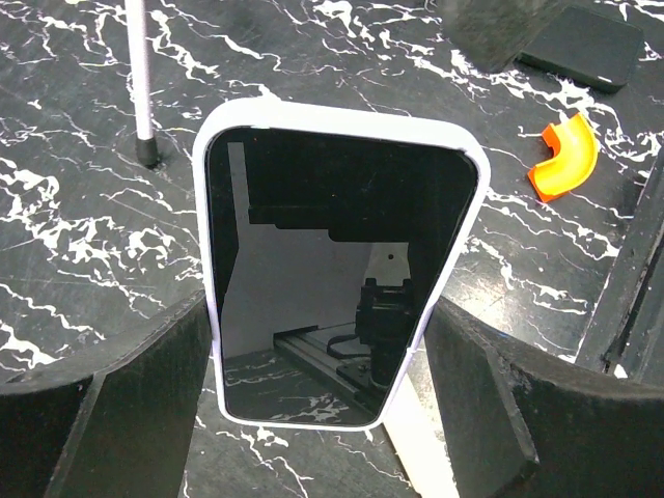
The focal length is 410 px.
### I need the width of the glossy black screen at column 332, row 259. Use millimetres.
approx. 72 mm

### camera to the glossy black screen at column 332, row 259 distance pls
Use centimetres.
approx. 12.0 cm

